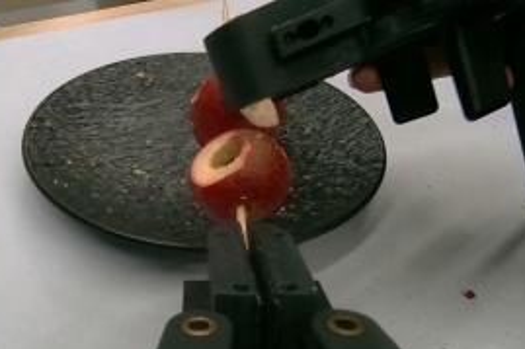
Carrying the fruit at column 239, row 170 to the round black plate at column 110, row 147 means a horizontal move to the left in the frame.
the depth move for the round black plate at column 110, row 147 to reach the fruit at column 239, row 170, relative to the camera, is closer
